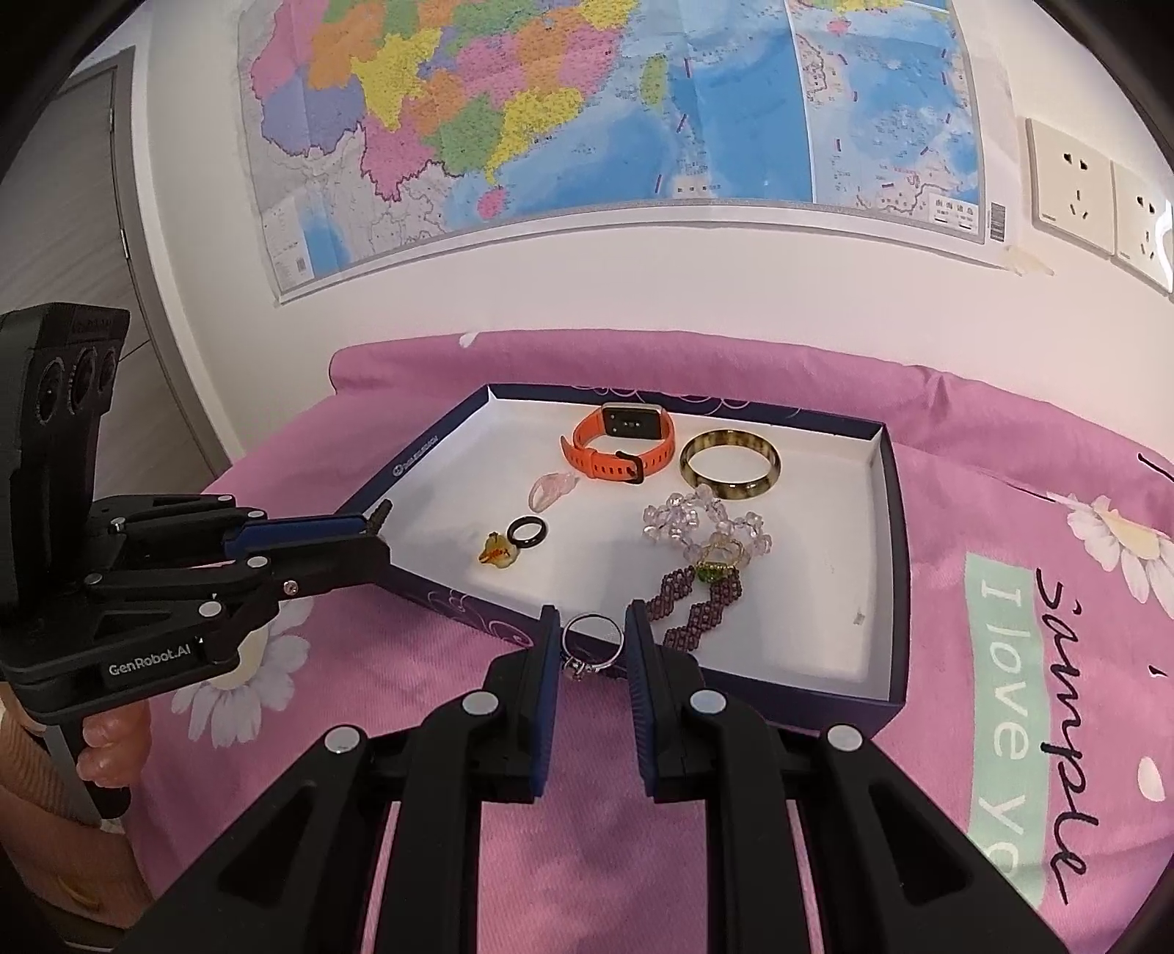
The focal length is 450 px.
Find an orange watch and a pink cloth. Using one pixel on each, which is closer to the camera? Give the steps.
Orange watch: pixel (646, 422), depth ~ 29.5 cm
Pink cloth: pixel (601, 869), depth ~ 11.6 cm
Compare the depths: 11.6 < 29.5
Closer: pink cloth
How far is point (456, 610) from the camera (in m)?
0.20
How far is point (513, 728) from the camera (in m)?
0.08
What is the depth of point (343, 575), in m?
0.14
